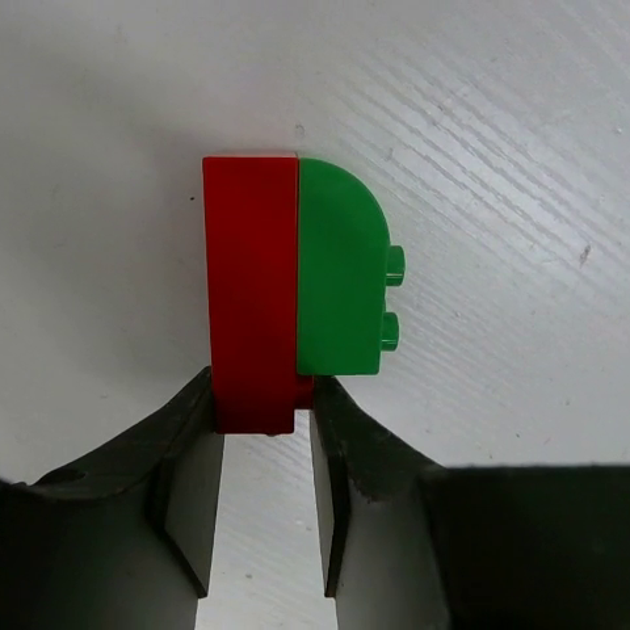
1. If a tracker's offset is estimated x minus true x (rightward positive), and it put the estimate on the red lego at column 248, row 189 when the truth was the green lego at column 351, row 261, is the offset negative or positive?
negative
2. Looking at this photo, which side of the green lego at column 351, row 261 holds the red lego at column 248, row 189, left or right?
left
